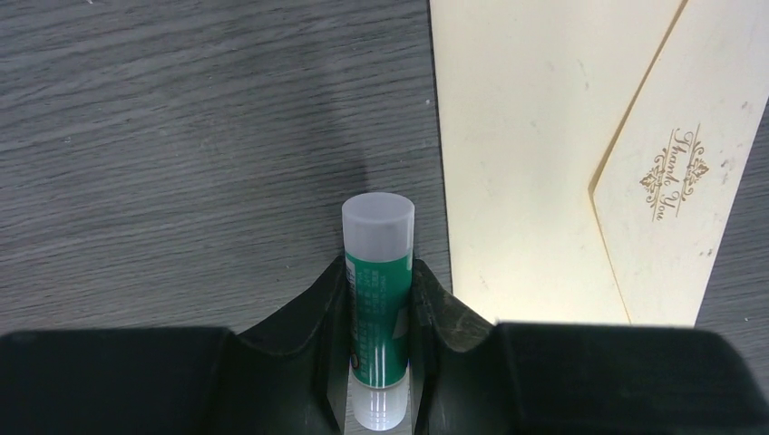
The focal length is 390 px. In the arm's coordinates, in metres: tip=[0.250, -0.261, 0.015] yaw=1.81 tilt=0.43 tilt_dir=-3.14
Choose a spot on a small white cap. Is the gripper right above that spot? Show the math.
Small white cap: at (377, 212)
Where the gripper would land: (377, 266)
Error right in the image ≈ -0.002 m
Error up in the image ≈ 0.038 m
Image right, in the arm's axes = (cos(yaw), sin(yaw)) = (cos(1.81), sin(1.81)) = (-0.237, 0.972)
Image up, in the arm's axes = (-sin(yaw), cos(yaw)) = (-0.972, -0.237)
Move = error right · image right + error up · image up = -0.002 · (-0.237, 0.972) + 0.038 · (-0.972, -0.237) = (-0.036, -0.011) m
Target = tip + move = (0.250, -0.261) + (-0.036, -0.011) = (0.214, -0.272) m
Length of the move = √((-0.036)² + (-0.011)²) = 0.038 m
Lined up (within 0.02 m)? 0.038 ≥ 0.02, so no
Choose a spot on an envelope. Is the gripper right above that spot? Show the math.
Envelope: at (601, 92)
Where the gripper would land: (377, 266)
Error right in the image ≈ 0.073 m
Error up in the image ≈ 0.063 m
Image right, in the arm's axes = (cos(yaw), sin(yaw)) = (cos(1.81), sin(1.81)) = (-0.237, 0.972)
Image up, in the arm's axes = (-sin(yaw), cos(yaw)) = (-0.972, -0.237)
Move = error right · image right + error up · image up = 0.073 · (-0.237, 0.972) + 0.063 · (-0.972, -0.237) = (-0.079, 0.056) m
Target = tip + move = (0.250, -0.261) + (-0.079, 0.056) = (0.171, -0.205) m
Length of the move = √((-0.079)² + 0.056²) = 0.097 m
Lined up (within 0.02 m)? 0.097 ≥ 0.02, so no
